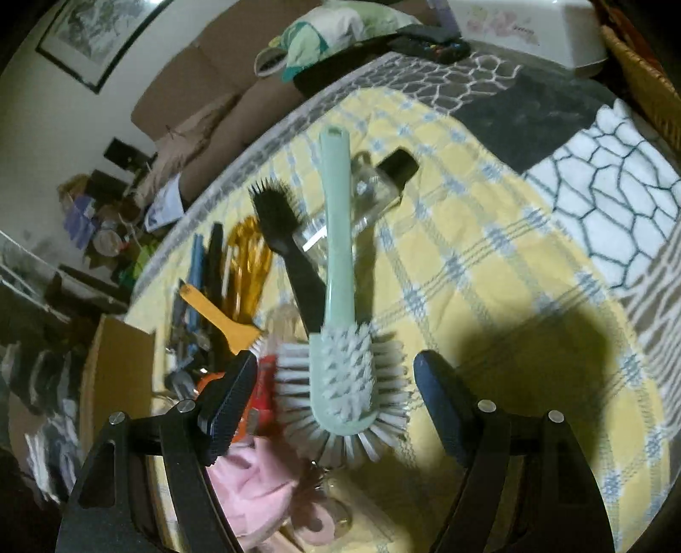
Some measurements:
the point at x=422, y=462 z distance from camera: 0.09 m
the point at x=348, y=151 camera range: 0.16 m
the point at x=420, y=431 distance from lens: 0.10 m
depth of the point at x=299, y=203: 0.23 m
